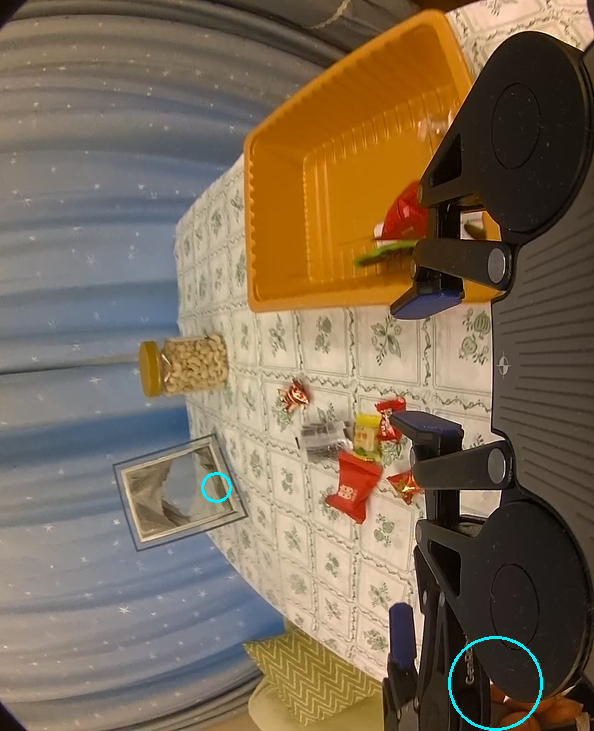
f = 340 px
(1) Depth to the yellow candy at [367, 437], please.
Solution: Roughly 0.315 m.
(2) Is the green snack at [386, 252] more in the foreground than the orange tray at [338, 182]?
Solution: yes
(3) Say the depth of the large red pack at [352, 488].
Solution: It's 0.322 m away.
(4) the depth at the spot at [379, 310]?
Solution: The spot at [379, 310] sits about 0.301 m away.
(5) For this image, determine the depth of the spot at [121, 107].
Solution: It's roughly 0.579 m from the lens.
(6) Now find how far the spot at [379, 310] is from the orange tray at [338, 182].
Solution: roughly 0.143 m
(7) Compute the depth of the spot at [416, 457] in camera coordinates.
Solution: It's roughly 0.093 m from the lens.
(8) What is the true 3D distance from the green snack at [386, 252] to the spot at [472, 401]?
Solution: The distance is about 0.129 m.
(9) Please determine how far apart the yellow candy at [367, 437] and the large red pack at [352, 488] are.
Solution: That's roughly 0.055 m.
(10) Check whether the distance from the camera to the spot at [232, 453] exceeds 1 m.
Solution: no
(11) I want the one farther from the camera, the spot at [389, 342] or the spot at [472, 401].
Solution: I'd go with the spot at [389, 342].
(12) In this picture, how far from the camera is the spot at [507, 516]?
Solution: Around 0.051 m.
